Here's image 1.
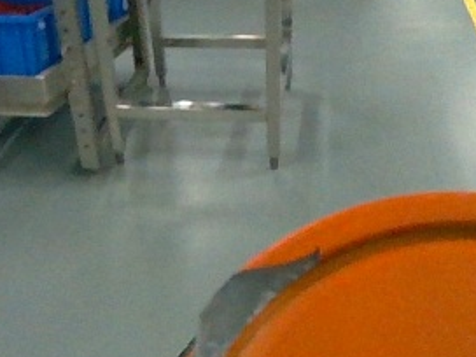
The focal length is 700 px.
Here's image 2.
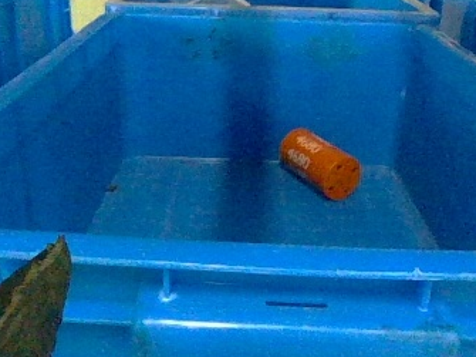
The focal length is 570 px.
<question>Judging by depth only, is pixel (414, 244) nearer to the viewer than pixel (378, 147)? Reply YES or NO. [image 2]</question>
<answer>YES</answer>
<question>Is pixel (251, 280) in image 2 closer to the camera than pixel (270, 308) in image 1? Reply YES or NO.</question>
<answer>NO</answer>
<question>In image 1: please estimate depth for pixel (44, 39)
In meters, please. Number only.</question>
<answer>1.865</answer>
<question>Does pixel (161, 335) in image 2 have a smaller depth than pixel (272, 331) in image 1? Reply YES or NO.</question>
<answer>NO</answer>
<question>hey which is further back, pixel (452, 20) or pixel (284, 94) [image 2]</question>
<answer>pixel (452, 20)</answer>
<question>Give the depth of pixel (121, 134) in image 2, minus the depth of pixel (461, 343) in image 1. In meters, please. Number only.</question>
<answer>0.493</answer>
